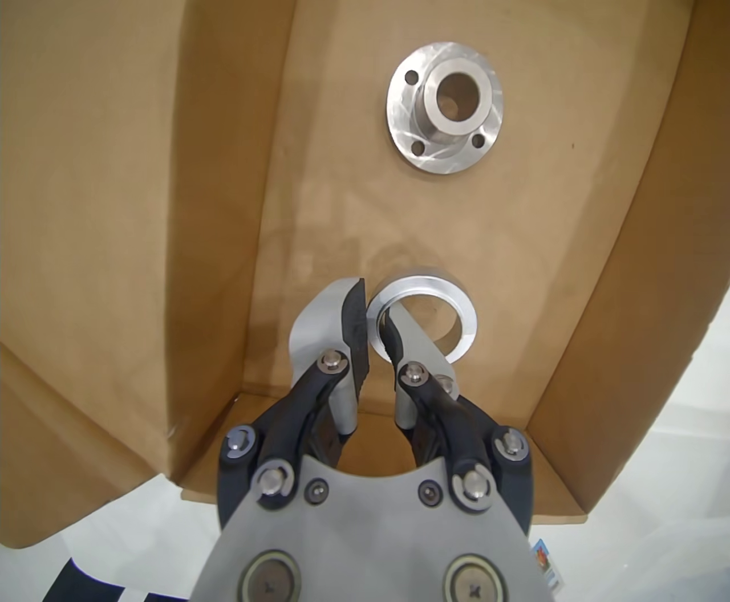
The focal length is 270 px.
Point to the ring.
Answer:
[422,318]

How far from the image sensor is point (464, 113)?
0.434ft

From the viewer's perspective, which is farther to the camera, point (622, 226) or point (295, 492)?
point (622, 226)

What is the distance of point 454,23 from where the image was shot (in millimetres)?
125

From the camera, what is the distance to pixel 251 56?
0.097 metres

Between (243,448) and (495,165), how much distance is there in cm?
17.3

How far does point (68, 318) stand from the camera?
0.350 feet

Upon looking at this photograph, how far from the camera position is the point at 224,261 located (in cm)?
11.9

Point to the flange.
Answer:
(443, 104)

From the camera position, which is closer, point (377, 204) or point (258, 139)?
point (258, 139)

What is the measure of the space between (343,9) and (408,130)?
64mm

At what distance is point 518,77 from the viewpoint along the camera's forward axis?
0.134 m

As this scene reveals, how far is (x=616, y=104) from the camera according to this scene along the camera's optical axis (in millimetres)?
138

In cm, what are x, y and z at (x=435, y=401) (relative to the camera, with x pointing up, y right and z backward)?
(-2.9, 2.1, -8.0)

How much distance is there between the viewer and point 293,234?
0.504ft

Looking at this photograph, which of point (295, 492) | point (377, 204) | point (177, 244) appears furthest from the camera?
point (377, 204)

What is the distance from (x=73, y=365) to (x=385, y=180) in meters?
0.175

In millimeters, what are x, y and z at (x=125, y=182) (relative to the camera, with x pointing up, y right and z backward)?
(38, -76, -82)

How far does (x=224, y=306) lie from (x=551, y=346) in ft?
0.675
